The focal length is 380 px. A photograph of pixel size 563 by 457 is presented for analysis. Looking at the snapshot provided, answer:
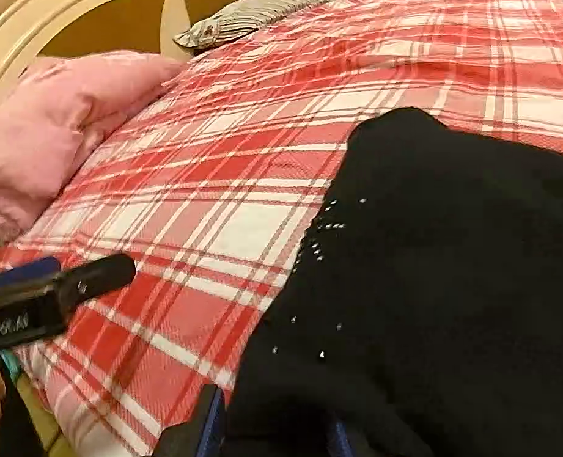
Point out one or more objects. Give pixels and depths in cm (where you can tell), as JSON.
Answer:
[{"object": "black pants", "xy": [511, 273]}, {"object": "red plaid bed", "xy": [207, 193], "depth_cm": 29.3}]

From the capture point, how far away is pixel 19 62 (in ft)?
2.68

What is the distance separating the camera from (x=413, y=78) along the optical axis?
1.043 feet

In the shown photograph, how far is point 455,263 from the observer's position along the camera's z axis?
0.11 meters

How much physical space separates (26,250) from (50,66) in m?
0.57

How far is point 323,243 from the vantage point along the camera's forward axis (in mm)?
139

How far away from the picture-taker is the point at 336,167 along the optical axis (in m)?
0.24

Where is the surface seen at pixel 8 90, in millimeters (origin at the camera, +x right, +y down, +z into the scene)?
(-753, -436, 810)

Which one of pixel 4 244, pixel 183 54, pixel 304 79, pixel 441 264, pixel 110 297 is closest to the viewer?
pixel 441 264

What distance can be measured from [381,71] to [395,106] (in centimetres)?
10.4

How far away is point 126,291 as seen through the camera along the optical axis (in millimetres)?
256

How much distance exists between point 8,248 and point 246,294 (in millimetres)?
622

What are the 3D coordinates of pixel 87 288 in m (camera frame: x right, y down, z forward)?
(-0.094, 0.026, 0.164)

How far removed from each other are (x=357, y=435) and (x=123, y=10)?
4.561ft

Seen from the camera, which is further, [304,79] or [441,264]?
[304,79]

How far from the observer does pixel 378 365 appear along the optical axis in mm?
104

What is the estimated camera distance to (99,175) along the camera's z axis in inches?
20.46

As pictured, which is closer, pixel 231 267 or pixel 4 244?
pixel 231 267
